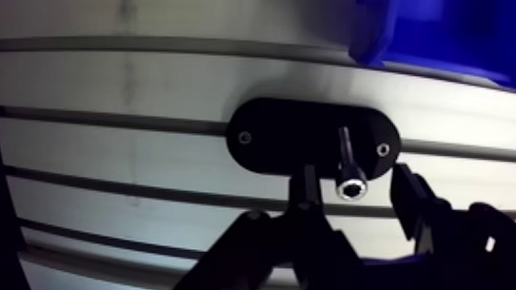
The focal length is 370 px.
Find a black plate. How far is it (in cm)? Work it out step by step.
Pixel: (270, 137)
Opposite edges: (225, 131), (400, 147)
Apparent size = sqrt((400 - 225)^2 + (147 - 131)^2) = 176 px
Real size ≈ 10.5 cm
Distance = focal length * real size / apparent size = 370 * 10.5 / 176 = 22.1 cm
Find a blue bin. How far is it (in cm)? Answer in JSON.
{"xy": [461, 19], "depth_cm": 19.3}
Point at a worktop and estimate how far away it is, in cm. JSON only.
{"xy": [129, 85], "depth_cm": 20.8}
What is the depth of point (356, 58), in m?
0.17
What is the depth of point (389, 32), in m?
0.13
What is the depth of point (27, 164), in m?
0.23
